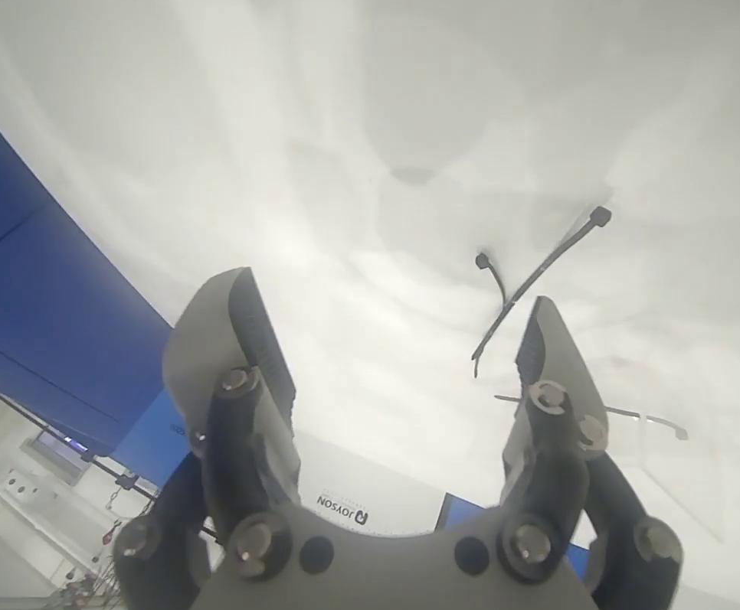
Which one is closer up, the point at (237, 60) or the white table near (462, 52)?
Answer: white table near (462, 52)
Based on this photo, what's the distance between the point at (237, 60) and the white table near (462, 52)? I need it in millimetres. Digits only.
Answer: 75
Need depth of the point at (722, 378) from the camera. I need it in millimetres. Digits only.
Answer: 130
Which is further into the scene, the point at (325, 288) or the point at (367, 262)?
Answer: point at (325, 288)
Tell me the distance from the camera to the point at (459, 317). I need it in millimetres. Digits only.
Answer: 182
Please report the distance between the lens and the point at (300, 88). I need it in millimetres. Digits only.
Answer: 112
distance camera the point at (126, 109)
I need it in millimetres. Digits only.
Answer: 161
